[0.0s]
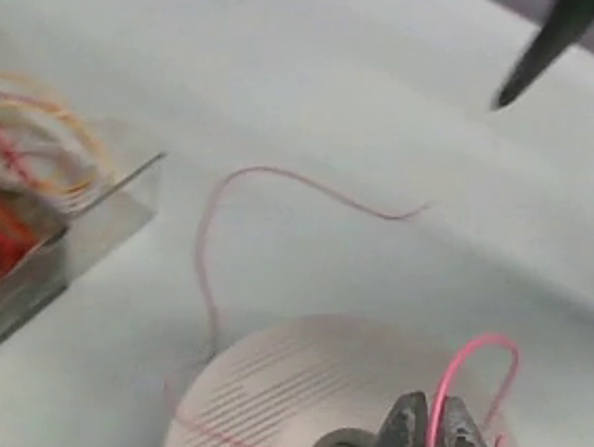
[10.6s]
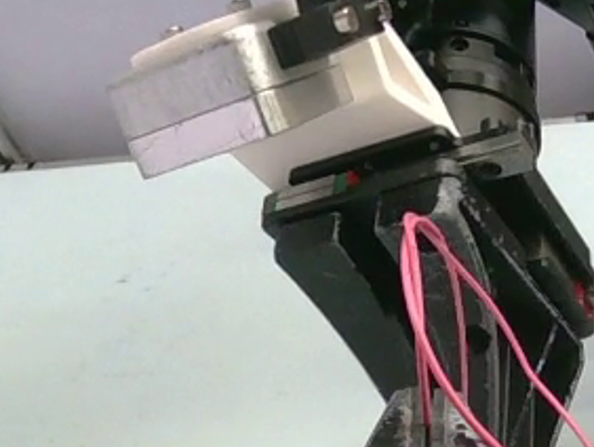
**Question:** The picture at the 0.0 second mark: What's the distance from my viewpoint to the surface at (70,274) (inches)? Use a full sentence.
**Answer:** The distance between the lens and the surface at (70,274) is 21.6 inches.

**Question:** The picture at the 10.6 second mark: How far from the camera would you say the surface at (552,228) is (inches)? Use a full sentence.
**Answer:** The picture puts the surface at (552,228) at a depth of 9.4 inches.

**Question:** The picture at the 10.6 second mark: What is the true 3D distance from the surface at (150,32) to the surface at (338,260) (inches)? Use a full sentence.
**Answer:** A straight line from the surface at (150,32) to the surface at (338,260) would be 27.4 inches long.

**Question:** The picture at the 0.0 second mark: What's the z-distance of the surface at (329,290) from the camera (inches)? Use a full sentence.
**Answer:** Looking through the camera, the surface at (329,290) is about 23.0 inches away.

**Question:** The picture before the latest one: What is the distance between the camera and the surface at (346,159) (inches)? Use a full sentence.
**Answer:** The distance from the camera to the surface at (346,159) is 26.1 inches.

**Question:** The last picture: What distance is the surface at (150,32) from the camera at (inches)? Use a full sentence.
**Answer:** The z-distance from the camera to the surface at (150,32) is 34.4 inches.

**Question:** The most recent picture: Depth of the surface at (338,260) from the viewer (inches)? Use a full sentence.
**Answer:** The picture puts the surface at (338,260) at a depth of 8.8 inches.

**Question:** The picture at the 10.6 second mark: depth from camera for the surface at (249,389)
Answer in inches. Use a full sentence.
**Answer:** Looking through the camera, the surface at (249,389) is about 24.5 inches away.

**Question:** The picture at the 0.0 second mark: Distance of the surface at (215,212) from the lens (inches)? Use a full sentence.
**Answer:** The camera sees the surface at (215,212) at a depth of 24.1 inches.

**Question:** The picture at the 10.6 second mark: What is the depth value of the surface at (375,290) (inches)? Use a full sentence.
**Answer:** The depth at the surface at (375,290) is 8.9 inches.

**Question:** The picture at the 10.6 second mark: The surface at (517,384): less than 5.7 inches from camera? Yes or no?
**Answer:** No.

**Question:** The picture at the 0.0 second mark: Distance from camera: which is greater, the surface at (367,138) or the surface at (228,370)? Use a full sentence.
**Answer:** Between the surface at (228,370) and the surface at (367,138), the one that lies farther from the camera is the surface at (367,138).

